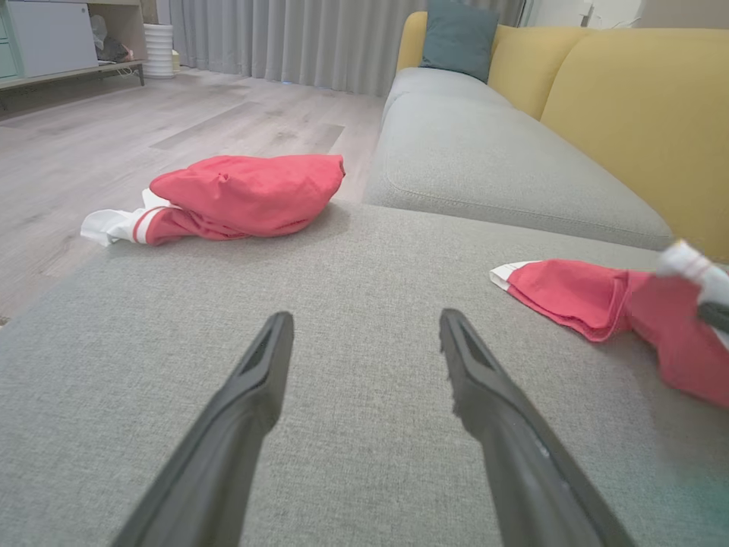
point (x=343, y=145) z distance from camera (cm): 198.9
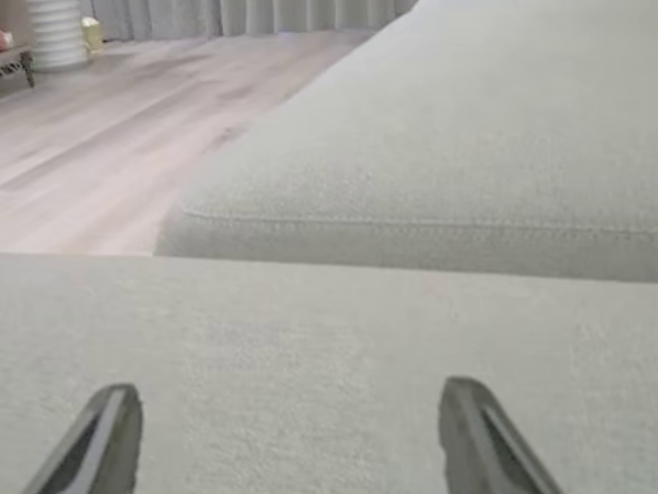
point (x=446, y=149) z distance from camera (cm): 60.5
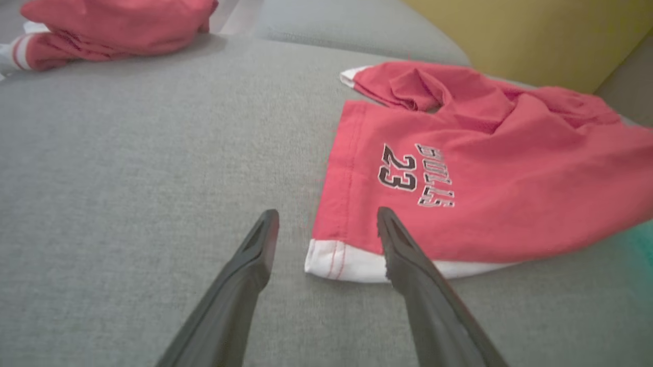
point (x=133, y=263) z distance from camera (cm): 12.6
